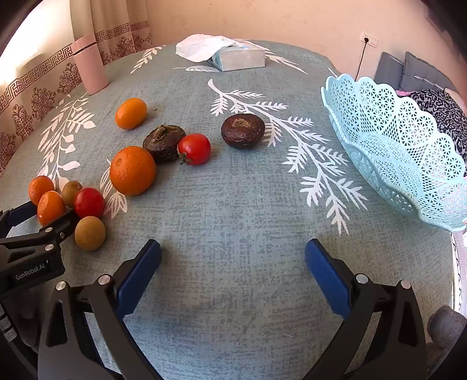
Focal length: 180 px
A vertical line starts at the photo's centre and slides sideways. To cross the light blue lattice basket seen at (364, 126) before reaching a side edge, which way should it slide, right or left?
Options: right | left
right
In the picture, is moving to the light blue lattice basket seen at (364, 126) from the centre a move away from or towards the left edge?
Options: towards | away from
away from
